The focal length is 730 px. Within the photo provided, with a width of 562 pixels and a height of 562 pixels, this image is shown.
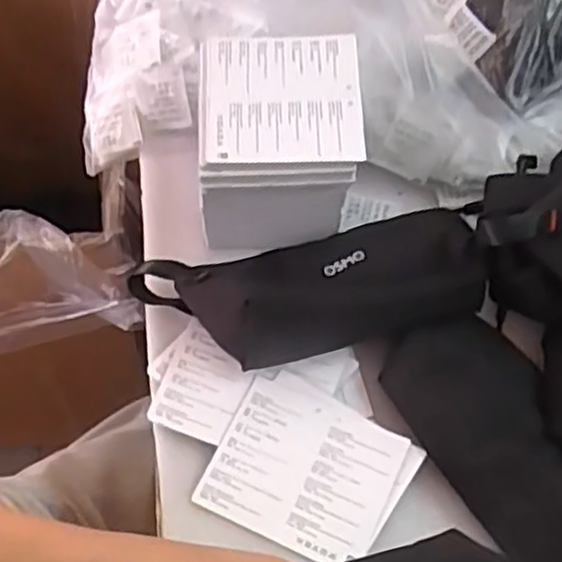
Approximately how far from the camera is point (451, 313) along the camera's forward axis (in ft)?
1.54

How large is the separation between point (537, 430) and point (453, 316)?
0.09 m

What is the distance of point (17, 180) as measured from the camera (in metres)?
1.20

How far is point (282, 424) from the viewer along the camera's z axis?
0.43m

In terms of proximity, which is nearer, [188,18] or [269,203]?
[269,203]

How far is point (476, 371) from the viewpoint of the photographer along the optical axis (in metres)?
0.44

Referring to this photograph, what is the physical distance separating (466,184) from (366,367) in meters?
0.15

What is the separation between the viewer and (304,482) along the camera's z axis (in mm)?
419

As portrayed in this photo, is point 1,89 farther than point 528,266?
Yes

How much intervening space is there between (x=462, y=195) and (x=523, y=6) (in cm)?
12.5

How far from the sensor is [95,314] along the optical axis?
690 millimetres

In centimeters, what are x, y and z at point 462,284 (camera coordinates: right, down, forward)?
(10.7, 0.4, 45.5)

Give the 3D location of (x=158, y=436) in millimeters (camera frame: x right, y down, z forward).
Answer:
(-74, 94, 428)

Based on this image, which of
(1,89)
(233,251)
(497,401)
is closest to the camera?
(497,401)

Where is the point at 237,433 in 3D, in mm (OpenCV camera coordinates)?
(-26, 91, 427)

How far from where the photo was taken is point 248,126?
0.45 metres

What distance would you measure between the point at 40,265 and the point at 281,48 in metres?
0.34

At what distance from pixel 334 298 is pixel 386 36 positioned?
18.7cm

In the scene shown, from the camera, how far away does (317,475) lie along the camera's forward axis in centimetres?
42.0

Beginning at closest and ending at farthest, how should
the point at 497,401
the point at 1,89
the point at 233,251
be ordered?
1. the point at 497,401
2. the point at 233,251
3. the point at 1,89

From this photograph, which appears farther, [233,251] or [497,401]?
[233,251]

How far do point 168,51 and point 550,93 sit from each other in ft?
0.89

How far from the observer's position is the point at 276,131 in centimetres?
44.5
